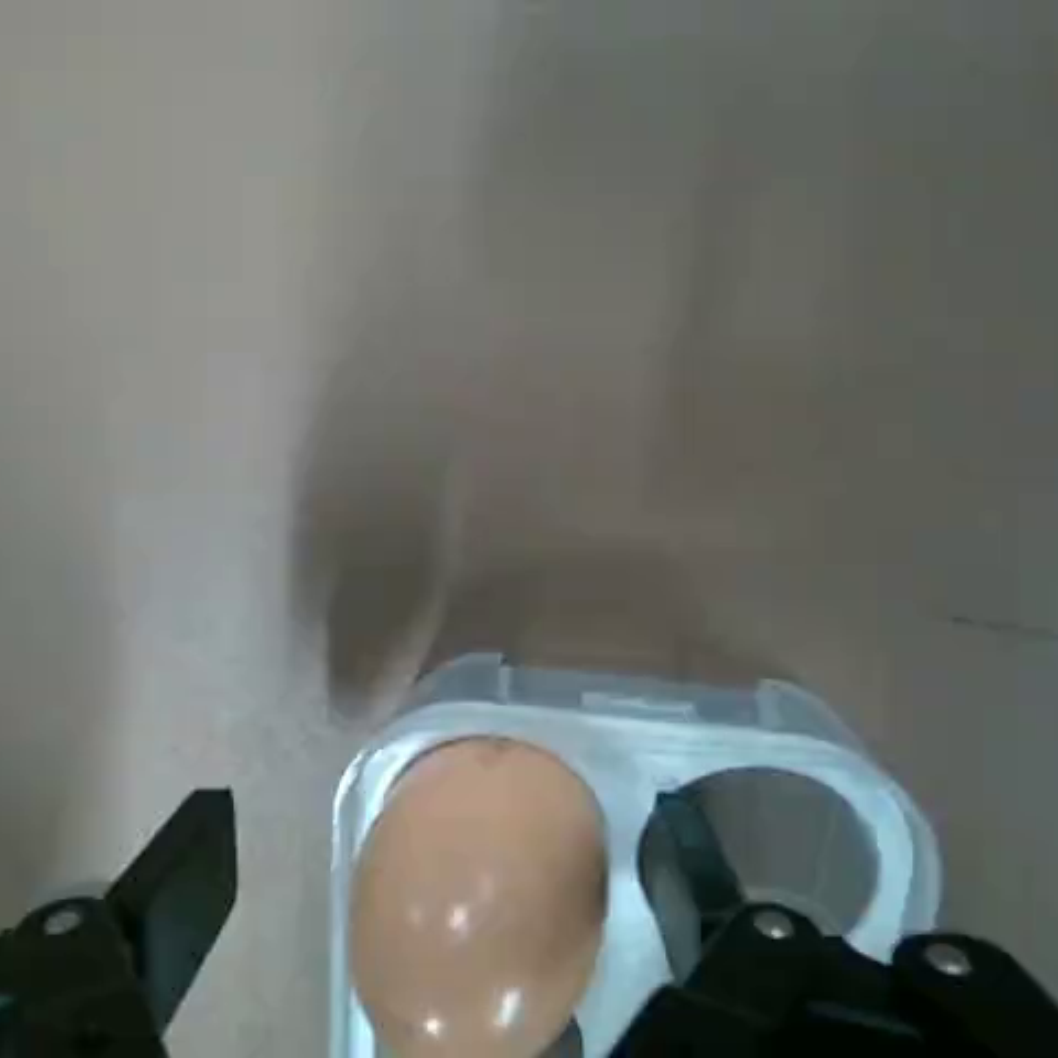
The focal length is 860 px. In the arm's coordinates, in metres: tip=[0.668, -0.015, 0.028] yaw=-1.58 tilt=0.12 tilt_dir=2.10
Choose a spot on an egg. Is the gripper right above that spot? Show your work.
Egg: pixel (470, 904)
Where the gripper would land: (447, 818)
Offset right in the picture: about 0.008 m
Offset up in the picture: about 0.004 m
Picture right, in the arm's axes = (cos(yaw), sin(yaw)) = (cos(-1.58), sin(-1.58)) = (-0.009, -1.000)
Picture up, in the arm's axes = (-sin(yaw), cos(yaw)) = (1.000, -0.009)
Move = offset right * picture right + offset up * picture up = 0.008 * (-0.009, -1.000) + 0.004 * (1.000, -0.009) = (0.004, -0.008) m
New position = tip + move = (0.668, -0.015) + (0.004, -0.008) = (0.672, -0.023) m
Distance to move = sqrt(0.004^2 + (-0.008)^2) = 0.009 m
Lined up (within 0.02 m)? 0.009 < 0.02, so yes
